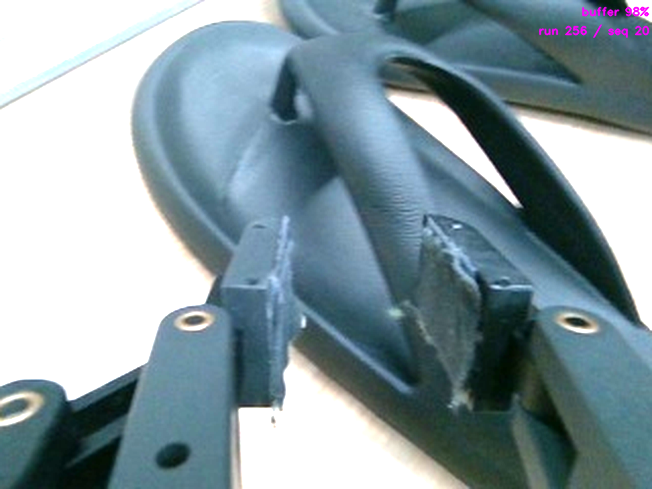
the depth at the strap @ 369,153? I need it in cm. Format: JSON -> {"value_cm": 13.6}
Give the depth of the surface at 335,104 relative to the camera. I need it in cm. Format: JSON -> {"value_cm": 14.3}
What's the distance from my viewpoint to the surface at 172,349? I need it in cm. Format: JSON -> {"value_cm": 6.6}
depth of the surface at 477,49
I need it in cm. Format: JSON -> {"value_cm": 24.4}
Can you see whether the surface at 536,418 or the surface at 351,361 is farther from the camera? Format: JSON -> {"value": "surface at 351,361"}
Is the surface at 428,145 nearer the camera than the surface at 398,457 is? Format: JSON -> {"value": false}
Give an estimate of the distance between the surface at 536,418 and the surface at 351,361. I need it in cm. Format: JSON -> {"value_cm": 7.4}
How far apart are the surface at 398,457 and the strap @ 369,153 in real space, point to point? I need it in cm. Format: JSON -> {"value_cm": 10.4}
